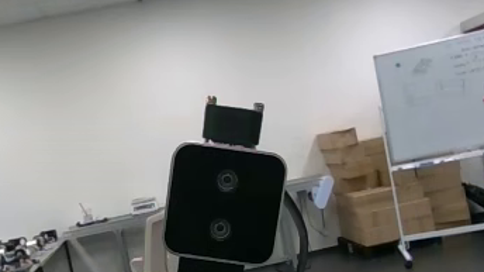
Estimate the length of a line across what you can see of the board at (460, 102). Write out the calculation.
True size ≈ 92.7 cm
Opposite edges: (449, 38), (469, 149)
Size in pixels = √((469 − 449)² + (149 − 38)²) = 113 px
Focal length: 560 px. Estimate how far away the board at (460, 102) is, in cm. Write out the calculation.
Depth = focal length × true size / size in pixels = 560 × 92.7 / 113 = 459.4 cm
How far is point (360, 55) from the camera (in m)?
5.319
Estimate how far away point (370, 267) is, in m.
4.686
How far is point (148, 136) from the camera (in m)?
5.193
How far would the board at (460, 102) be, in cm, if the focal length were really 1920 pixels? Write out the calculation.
Depth = focal length × true size / size in pixels = 1920 × 92.7 / 113 = 1575.1 cm
